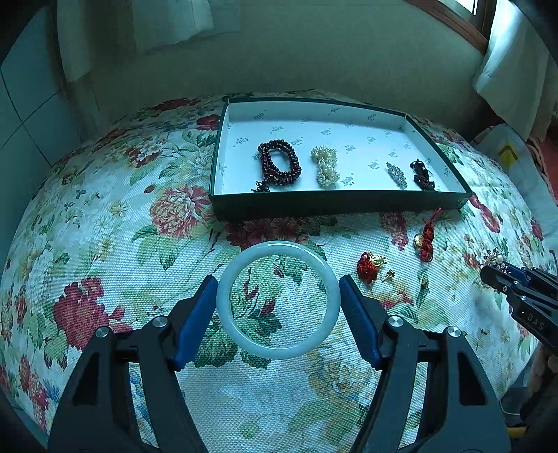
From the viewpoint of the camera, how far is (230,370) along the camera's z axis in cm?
12.4

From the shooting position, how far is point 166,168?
23.9cm

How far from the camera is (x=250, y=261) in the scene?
12.6cm

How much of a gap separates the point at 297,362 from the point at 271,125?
0.997ft

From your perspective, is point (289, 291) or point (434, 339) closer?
point (434, 339)

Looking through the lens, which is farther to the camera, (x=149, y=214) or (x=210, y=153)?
(x=210, y=153)

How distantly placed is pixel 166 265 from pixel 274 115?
27.4cm

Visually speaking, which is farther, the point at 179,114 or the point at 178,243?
the point at 179,114

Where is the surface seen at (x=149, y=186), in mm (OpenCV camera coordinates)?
(-153, -45, 220)

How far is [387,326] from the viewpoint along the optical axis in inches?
2.78

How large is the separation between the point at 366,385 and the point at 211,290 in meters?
0.133

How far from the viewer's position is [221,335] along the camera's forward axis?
0.455 feet

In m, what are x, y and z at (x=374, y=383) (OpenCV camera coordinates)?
(0.073, 0.121, 0.118)

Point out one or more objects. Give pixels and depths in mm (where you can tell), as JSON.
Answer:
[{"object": "dark red bead bracelet", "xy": [279, 167]}, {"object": "pale jade bangle", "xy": [278, 300]}, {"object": "pearl bracelet", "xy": [326, 167]}, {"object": "dark beaded charm", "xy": [422, 174], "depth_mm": 256}, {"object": "dark green tray", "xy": [335, 206], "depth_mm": 197}, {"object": "red tassel charm", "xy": [368, 267], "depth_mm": 162}]

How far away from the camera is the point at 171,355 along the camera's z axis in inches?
2.35

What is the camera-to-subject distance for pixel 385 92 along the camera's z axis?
0.494 metres

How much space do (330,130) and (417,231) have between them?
200 mm

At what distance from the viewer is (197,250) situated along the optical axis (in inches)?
6.99
